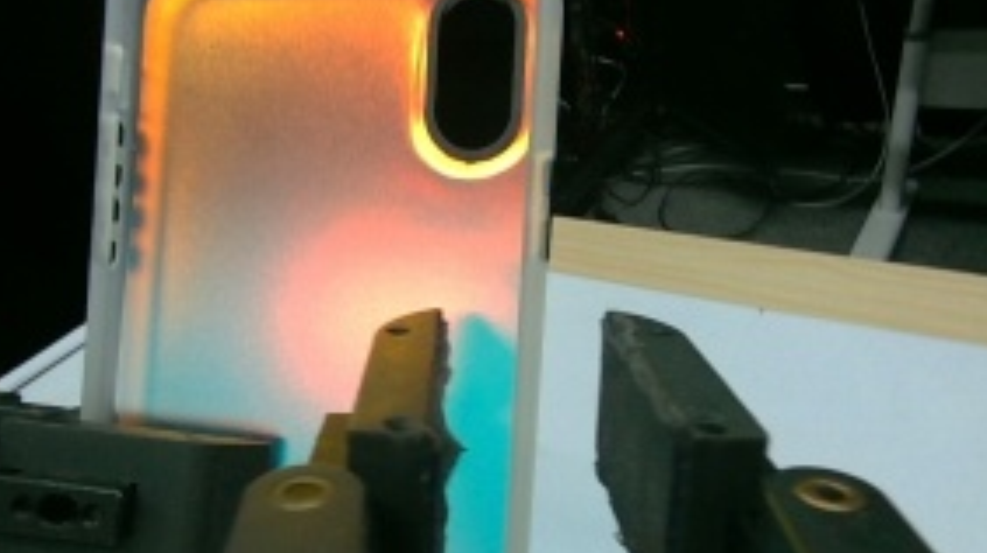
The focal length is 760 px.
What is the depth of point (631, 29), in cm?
187.6
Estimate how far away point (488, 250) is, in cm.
11.9
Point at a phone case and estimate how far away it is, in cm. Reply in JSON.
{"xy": [323, 152], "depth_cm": 12.6}
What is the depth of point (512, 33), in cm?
12.3
